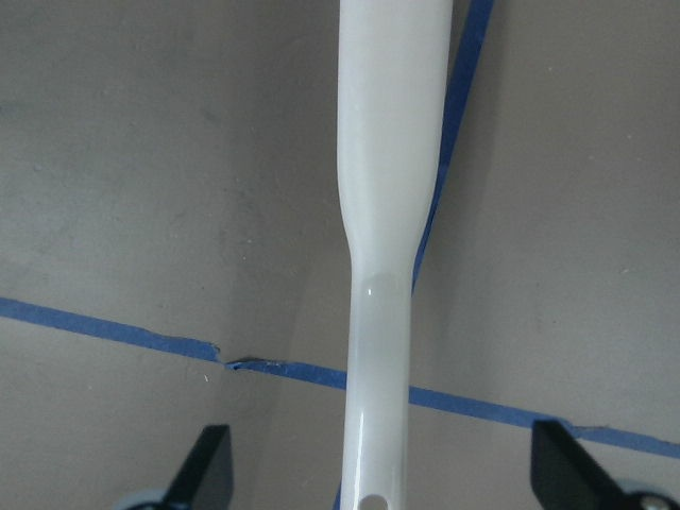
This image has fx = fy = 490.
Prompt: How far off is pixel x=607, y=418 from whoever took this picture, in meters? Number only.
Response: 0.263

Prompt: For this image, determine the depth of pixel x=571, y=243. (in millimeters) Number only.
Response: 240

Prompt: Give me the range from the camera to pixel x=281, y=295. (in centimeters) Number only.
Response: 24.5

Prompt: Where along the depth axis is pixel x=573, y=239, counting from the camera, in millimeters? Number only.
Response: 240

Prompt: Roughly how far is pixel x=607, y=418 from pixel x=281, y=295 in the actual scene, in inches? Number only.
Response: 7.3

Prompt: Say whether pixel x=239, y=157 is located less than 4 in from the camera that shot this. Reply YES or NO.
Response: NO.

